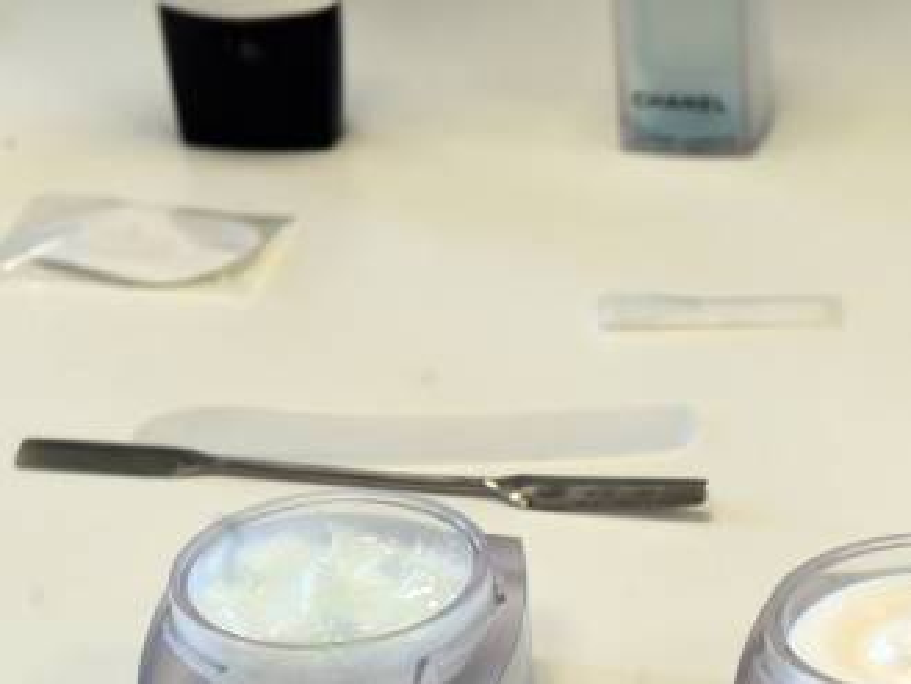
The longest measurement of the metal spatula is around 14 centimeters.
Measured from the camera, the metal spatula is 72 centimeters away.
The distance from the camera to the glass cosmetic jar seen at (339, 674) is 61 centimeters.
